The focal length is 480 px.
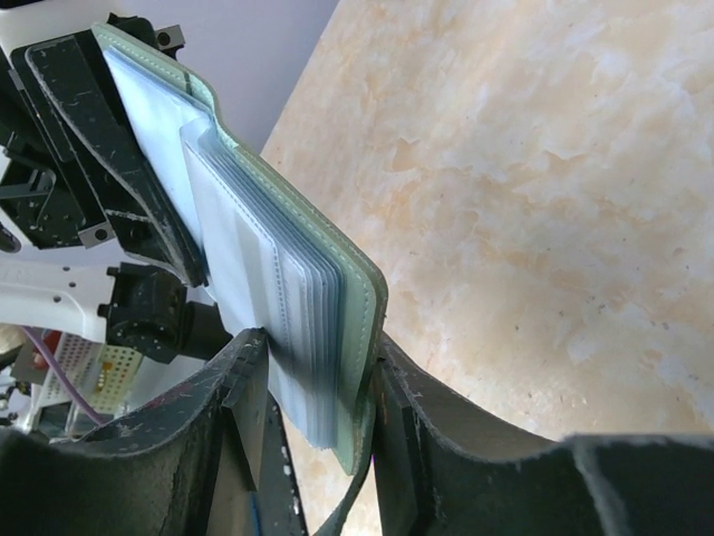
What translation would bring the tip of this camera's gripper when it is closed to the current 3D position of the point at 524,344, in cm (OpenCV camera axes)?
(10.0, 1.8, 10.6)

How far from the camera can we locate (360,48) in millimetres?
521

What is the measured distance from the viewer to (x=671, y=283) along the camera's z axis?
20.7cm

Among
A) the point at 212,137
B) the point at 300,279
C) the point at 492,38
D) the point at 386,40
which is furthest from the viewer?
the point at 386,40

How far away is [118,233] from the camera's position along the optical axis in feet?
0.768

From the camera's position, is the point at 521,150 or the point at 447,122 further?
the point at 447,122

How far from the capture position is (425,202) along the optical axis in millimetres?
355

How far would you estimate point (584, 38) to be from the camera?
280 mm

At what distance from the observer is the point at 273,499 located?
15.86 inches

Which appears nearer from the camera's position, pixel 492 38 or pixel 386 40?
pixel 492 38

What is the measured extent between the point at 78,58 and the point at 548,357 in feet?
0.835

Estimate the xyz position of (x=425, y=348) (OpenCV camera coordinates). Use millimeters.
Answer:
(43, 52, 313)

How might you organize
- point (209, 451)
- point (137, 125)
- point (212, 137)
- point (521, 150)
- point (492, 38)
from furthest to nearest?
point (492, 38)
point (521, 150)
point (137, 125)
point (212, 137)
point (209, 451)

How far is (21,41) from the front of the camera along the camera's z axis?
202mm

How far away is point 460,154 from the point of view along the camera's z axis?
1.114 feet

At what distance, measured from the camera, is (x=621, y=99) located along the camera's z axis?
0.818 ft

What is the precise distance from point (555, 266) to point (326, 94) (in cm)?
39.3

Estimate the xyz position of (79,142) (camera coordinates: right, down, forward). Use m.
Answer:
(-0.128, -0.058, 0.213)

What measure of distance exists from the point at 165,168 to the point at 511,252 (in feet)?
0.622

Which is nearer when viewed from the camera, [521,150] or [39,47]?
[39,47]

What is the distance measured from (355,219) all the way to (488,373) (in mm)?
204

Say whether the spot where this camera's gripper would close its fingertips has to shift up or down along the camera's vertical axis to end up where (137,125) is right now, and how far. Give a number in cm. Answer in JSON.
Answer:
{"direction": "up", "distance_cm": 7.8}

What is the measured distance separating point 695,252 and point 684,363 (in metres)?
0.045

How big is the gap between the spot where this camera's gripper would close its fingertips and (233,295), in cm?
3.3

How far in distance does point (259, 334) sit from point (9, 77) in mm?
216

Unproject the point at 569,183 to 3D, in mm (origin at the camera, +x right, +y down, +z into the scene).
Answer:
(111, -44, 261)

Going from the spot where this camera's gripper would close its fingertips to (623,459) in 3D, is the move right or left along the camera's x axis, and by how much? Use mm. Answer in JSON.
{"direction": "right", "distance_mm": 32}
